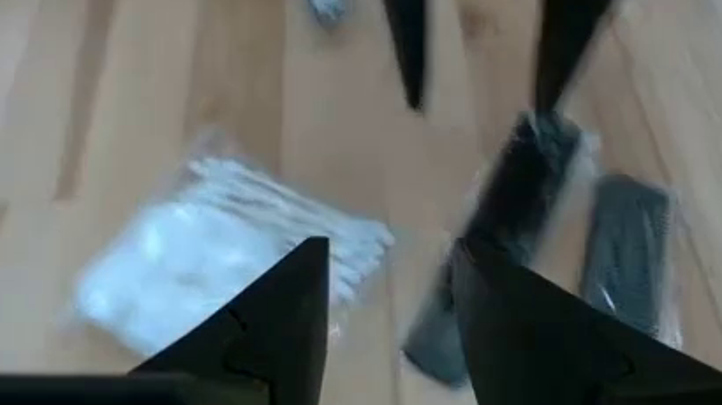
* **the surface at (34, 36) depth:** 0.28 m
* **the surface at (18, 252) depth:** 0.23 m
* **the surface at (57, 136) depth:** 0.25 m
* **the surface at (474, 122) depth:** 0.26 m
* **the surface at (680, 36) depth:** 0.28 m
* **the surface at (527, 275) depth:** 0.09 m
